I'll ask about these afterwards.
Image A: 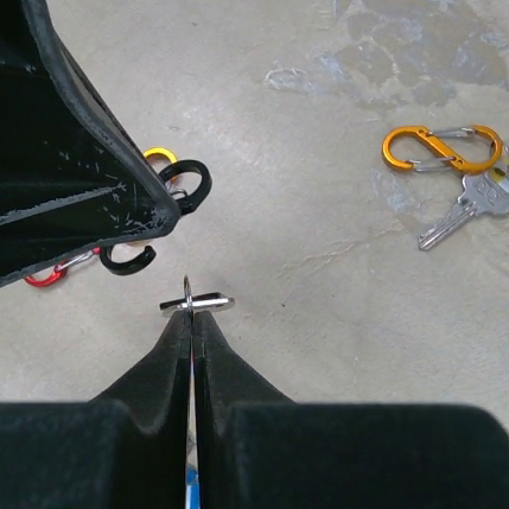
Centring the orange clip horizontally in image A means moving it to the left.
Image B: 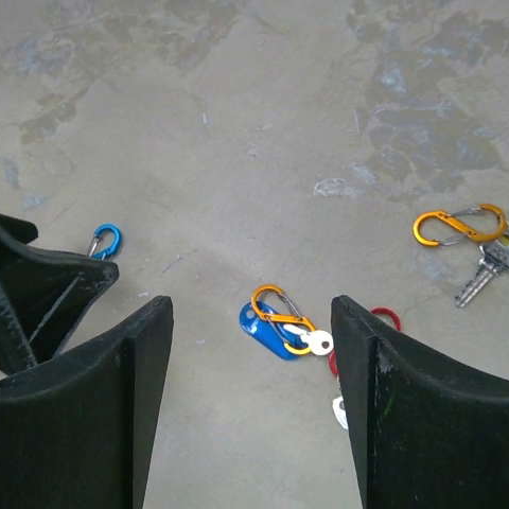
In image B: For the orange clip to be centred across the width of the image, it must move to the left.
